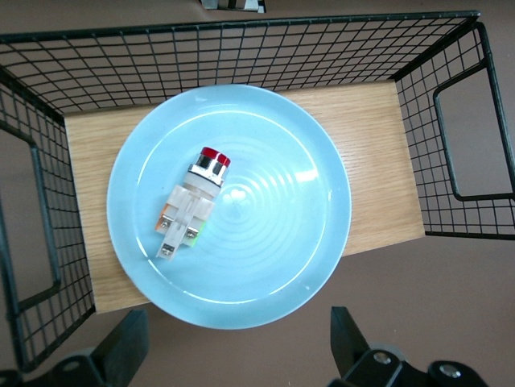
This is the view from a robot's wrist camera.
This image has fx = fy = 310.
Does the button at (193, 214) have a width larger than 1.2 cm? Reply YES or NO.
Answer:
YES
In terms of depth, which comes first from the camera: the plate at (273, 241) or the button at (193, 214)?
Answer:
the button
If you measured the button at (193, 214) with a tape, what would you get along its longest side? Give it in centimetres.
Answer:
approximately 8.2 cm
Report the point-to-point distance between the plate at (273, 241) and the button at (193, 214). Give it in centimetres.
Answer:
approximately 7.7 cm
